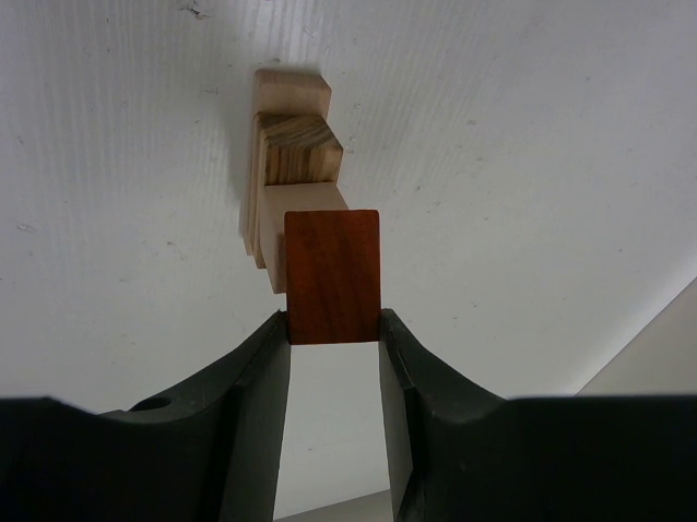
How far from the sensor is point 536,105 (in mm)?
235

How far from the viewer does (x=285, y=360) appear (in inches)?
5.19

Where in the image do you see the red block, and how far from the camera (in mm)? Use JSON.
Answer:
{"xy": [333, 277], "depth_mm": 134}

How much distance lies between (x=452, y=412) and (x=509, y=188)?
0.773ft

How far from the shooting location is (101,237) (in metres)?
0.205

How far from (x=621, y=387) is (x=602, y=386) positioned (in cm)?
2.6

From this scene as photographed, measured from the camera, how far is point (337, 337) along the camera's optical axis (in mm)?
136

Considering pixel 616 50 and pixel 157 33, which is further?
pixel 616 50

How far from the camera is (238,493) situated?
7.9 cm

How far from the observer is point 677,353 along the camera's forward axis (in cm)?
47.2

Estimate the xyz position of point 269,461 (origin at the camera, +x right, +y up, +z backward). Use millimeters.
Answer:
(-20, -50, -106)

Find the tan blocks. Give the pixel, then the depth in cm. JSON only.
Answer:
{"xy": [291, 153], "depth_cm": 15.9}

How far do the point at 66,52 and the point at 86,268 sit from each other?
103 mm

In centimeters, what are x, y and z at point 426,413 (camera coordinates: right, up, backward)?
(1.2, -2.3, -6.3)

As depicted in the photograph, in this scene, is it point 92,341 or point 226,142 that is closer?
point 226,142

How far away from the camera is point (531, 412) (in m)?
0.033

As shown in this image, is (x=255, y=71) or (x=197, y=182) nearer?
(x=255, y=71)

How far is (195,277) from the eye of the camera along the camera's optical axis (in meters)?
0.240

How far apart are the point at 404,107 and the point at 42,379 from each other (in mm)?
259
